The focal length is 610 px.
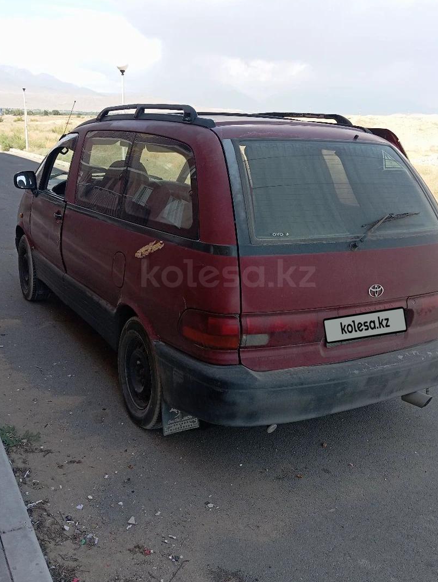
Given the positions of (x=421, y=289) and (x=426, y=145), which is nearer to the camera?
(x=421, y=289)

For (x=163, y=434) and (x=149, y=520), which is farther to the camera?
(x=163, y=434)

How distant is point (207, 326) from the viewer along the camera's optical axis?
122 inches

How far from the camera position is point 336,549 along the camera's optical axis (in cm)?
300

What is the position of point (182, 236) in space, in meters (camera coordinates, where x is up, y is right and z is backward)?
(0.30, -0.20, -3.32)

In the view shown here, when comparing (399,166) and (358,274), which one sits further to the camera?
(399,166)

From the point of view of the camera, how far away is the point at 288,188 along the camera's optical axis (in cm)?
333

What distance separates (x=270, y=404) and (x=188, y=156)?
1.44 metres

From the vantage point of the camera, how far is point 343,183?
11.5 feet

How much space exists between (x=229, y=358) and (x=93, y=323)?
1842 millimetres

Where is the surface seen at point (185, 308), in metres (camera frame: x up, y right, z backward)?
(-0.09, -0.18, -3.23)

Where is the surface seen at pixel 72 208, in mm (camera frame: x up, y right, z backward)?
(667, -1180, -4889)

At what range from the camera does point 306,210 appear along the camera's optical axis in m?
3.32

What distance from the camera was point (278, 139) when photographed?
11.4 ft

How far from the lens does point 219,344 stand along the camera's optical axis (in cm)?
309

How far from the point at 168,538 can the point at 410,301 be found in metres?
1.87

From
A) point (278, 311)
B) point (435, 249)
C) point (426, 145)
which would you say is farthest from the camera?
point (426, 145)

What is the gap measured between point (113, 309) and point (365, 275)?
5.72ft

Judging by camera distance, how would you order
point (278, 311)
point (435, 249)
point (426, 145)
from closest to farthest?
point (278, 311)
point (435, 249)
point (426, 145)

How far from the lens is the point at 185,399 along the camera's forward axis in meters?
3.31

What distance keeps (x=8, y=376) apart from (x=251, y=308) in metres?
2.59

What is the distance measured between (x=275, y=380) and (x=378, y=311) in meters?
0.77

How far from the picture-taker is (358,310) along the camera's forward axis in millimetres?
3352
